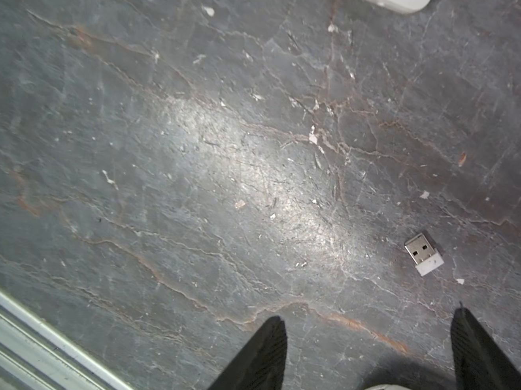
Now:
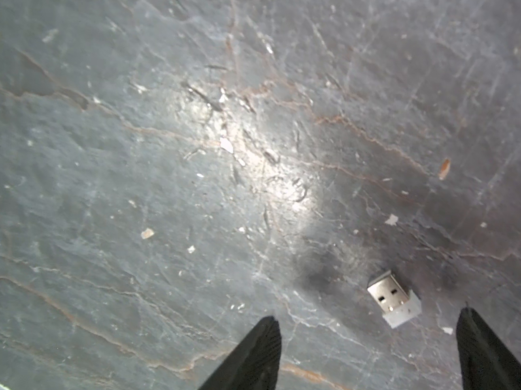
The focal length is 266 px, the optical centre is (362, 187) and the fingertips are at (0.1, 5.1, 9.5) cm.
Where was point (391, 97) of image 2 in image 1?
[429, 110]
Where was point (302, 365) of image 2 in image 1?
[346, 314]
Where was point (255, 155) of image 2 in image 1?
[332, 146]
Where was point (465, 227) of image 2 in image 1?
[475, 201]
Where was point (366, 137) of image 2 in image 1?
[411, 136]
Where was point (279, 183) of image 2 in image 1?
[347, 167]
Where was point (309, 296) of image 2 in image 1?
[359, 255]
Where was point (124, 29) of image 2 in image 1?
[254, 58]
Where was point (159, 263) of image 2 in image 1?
[244, 228]
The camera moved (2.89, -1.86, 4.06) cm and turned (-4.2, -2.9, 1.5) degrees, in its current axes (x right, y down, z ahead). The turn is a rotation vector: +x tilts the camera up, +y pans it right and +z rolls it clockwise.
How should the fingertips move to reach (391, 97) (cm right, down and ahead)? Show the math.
Match in image 1: (429, 110)
Lens distortion: small
Without the rotation = (429, 110) rotated by (4.2, 2.9, -1.5) degrees = (443, 85)
Shift in x = 443 - 391 = 52 px
Pixels from centre = 443 - 362 = 81 px
Depth = (focal length · move right - pixels from centre · move ahead) / shift = (266 · 2.89 - 81 · 4.06) / 52 = (768.74 - 328.86) / 52 = 439.88 / 52 = 8.5 cm
Right of the camera ≈ 0.9 cm
Down from the camera ≈ -2.7 cm
From the fingertips = (right, down, depth) - fingertips = (0.9, -2.7, 8.5) - (0.1, 5.1, 9.5) = (0.8, -7.8, -1.0) cm
Between the fingers? no
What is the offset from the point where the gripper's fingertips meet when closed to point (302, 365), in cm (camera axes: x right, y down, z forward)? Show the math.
Match in image 1: (346, 314)
Lens distortion: small
Without the rotation = (346, 314) rotated by (4.2, 2.9, -1.5) degrees = (363, 291)
Shift in y = 291 - 365 = -74 px
Pixels from centre = 291 - 187 = 104 px
Depth = (focal length · move down - pixels from centre · move ahead) / shift = (266 · (-1.86) - 104 · 4.06) / (-74) = (-494.76 - 422.24) / (-74) = -917 / (-74) = 12.4 cm
Right of the camera ≈ -2.8 cm
Down from the camera ≈ 7.8 cm
From the fingertips = (right, down, depth) - fingertips = (-2.8, 7.8, 12.4) - (0.1, 5.1, 9.5) = (-2.9, 2.7, 2.9) cm
Between the fingers? no
